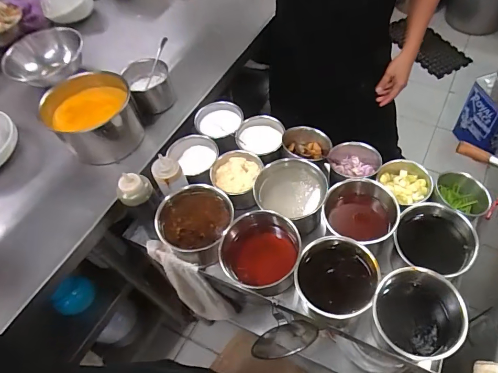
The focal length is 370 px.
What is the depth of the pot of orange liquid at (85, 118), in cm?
89.3
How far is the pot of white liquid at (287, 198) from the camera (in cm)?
86.5
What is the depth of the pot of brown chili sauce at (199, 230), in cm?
80.3
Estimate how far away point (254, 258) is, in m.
0.717
